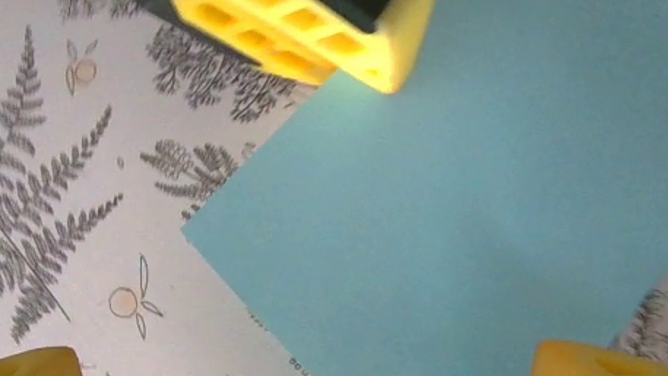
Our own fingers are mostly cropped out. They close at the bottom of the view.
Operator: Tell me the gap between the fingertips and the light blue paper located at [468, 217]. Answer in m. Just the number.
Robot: 0.068
